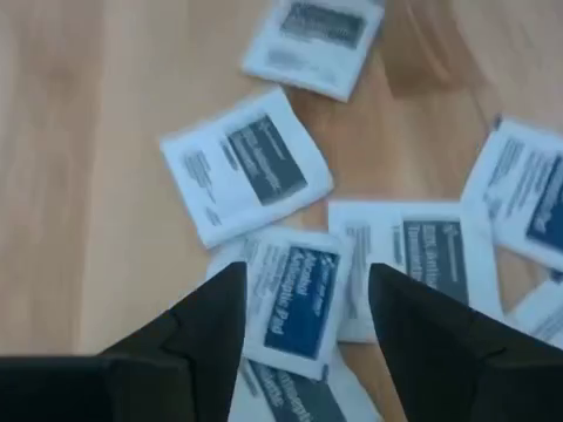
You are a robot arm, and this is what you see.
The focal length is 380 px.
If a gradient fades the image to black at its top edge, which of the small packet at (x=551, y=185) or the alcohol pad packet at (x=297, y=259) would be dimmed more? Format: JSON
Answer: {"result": "the small packet"}
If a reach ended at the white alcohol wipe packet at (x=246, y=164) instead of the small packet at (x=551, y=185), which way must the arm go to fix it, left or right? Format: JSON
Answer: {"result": "right"}
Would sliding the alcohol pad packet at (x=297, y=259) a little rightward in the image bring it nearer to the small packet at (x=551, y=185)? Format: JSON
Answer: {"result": "yes"}
